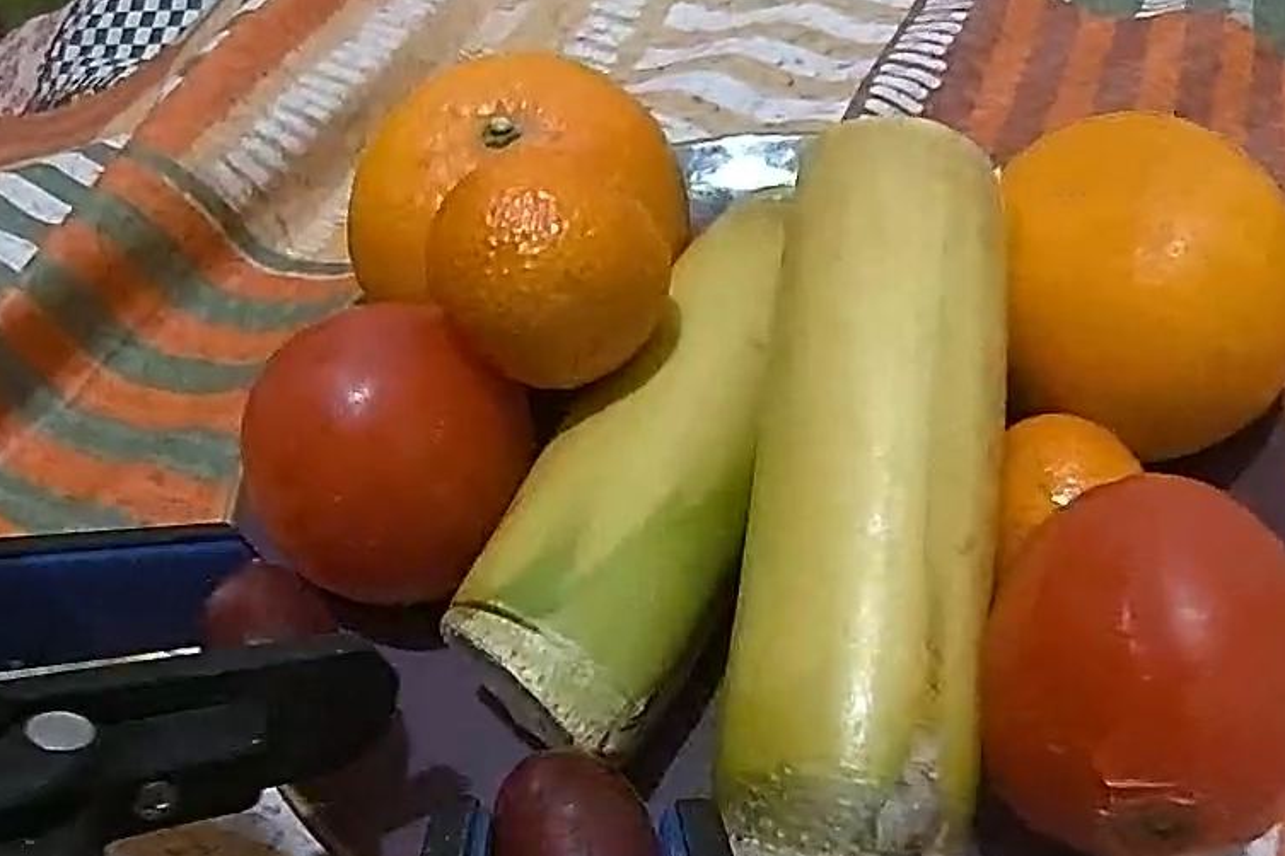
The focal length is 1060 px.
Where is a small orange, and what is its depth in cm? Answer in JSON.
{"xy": [552, 268], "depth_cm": 14.6}
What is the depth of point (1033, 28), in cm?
26.0
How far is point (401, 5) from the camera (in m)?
0.305
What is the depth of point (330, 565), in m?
0.166
